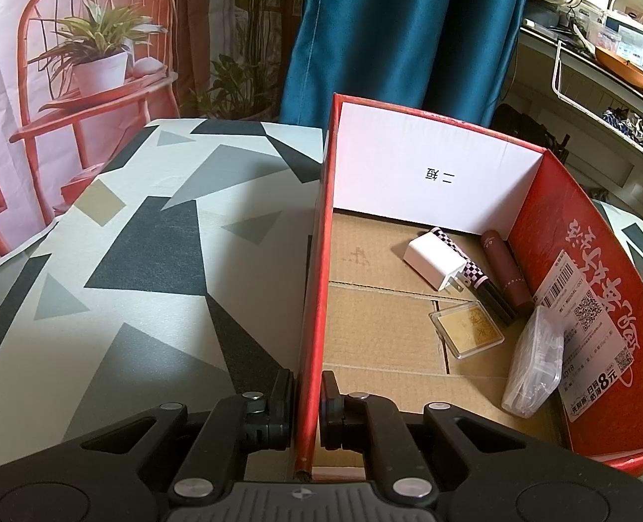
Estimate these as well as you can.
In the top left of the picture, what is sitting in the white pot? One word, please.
Plant

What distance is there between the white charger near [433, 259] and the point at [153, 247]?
23.8 cm

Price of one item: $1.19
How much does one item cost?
One item costs $1.19.

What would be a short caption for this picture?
Gripper over an open box of small items

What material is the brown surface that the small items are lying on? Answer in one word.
Cardboard

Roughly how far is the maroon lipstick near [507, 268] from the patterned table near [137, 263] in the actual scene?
32.0 cm

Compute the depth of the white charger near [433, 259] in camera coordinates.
28.7 cm

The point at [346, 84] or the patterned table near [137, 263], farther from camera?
The point at [346, 84]

